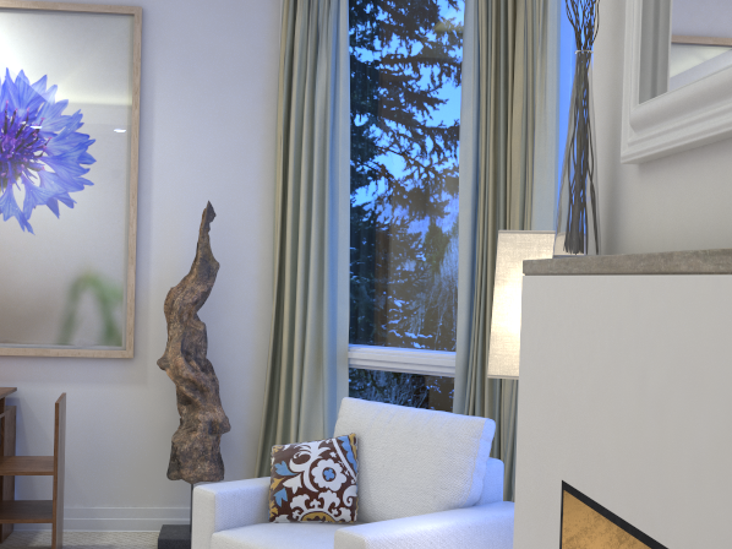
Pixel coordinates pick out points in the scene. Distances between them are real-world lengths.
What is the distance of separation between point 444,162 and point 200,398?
134 cm

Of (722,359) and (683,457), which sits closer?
(722,359)

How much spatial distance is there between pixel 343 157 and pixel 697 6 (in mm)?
2925

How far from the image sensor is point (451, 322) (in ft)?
13.6

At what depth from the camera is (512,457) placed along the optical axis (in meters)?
3.73

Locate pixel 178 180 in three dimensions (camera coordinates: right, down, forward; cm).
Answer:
(-79, -39, 457)

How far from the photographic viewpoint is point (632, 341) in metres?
1.43

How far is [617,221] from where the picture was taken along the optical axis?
5.90 feet

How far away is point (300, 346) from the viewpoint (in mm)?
4388

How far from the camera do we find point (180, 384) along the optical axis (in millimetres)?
4302

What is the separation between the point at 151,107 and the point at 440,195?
1301 mm

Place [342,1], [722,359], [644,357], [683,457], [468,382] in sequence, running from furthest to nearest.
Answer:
1. [342,1]
2. [468,382]
3. [644,357]
4. [683,457]
5. [722,359]

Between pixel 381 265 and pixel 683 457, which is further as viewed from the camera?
pixel 381 265

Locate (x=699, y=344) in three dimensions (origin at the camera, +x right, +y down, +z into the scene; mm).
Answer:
(373, 79, 1216)

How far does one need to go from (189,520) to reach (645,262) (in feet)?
11.5

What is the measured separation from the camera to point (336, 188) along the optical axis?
14.3 feet

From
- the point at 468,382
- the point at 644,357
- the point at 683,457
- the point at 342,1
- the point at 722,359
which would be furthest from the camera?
the point at 342,1

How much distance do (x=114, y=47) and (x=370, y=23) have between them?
107cm

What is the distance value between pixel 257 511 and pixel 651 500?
209cm

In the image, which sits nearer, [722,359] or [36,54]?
[722,359]

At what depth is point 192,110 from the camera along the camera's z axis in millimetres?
4572

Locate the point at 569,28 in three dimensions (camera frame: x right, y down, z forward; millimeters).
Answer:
(687, -827, 3693)

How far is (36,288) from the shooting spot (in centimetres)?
449
